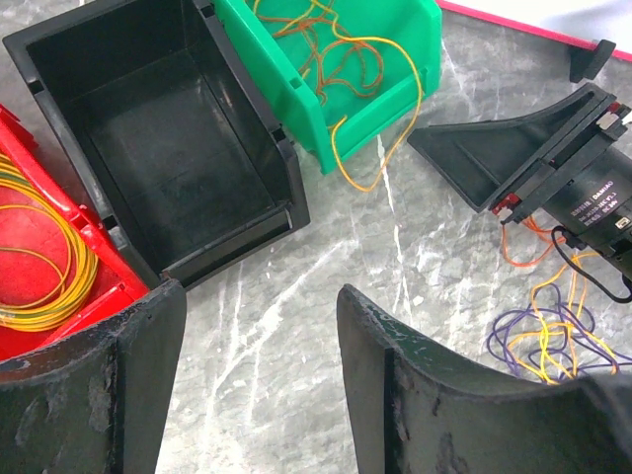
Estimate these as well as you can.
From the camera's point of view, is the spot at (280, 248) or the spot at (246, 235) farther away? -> The spot at (280, 248).
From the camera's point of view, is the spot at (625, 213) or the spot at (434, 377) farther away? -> The spot at (625, 213).
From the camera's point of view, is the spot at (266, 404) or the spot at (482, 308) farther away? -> The spot at (482, 308).
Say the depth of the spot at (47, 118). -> 22.9 cm.
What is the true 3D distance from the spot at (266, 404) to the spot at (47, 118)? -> 24.4 cm.
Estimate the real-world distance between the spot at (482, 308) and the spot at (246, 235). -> 21.4 cm.
